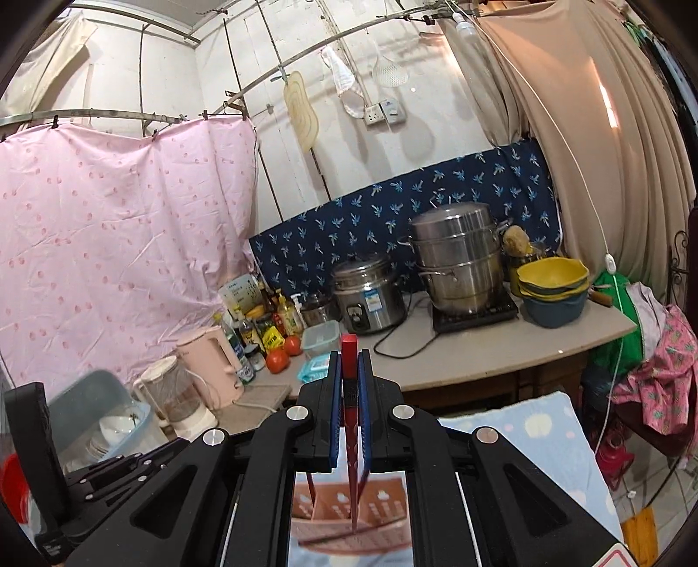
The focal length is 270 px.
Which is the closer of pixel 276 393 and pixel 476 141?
pixel 276 393

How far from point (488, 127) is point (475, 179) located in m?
0.287

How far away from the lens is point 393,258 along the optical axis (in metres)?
1.164

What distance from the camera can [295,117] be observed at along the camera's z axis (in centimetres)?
96.3

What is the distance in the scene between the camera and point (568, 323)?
0.588 m

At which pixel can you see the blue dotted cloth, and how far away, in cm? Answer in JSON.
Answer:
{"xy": [545, 432], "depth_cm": 36.1}

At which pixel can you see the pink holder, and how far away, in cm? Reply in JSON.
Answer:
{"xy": [345, 515], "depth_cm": 31.3}

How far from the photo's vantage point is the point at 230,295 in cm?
115.9

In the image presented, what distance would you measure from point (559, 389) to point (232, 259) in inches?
56.93

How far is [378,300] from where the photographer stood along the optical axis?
936 millimetres

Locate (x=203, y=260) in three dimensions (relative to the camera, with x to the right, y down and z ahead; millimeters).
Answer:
(-639, -141, 1043)

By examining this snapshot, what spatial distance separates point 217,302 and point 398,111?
1186 mm

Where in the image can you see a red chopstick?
(350,415)

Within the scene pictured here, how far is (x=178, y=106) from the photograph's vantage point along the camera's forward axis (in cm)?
100.5

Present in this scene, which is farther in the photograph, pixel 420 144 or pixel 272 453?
pixel 420 144

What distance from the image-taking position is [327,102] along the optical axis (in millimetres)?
1068

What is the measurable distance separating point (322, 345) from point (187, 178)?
0.914 meters

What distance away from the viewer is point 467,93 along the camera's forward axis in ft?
2.929

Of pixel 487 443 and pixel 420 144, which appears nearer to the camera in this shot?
pixel 487 443

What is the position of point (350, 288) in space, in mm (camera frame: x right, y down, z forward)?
(-1, -15, 948)
